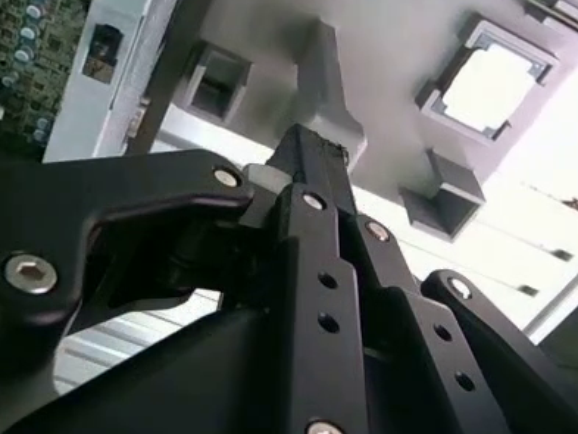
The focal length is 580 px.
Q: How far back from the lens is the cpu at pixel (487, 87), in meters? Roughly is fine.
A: around 0.35 m
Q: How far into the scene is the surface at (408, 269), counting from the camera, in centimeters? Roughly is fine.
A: around 12 cm
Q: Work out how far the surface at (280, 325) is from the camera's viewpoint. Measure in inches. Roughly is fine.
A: around 3 in
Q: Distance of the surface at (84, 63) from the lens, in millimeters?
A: around 188 mm
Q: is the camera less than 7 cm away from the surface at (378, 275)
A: no
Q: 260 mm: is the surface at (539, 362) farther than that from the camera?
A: no
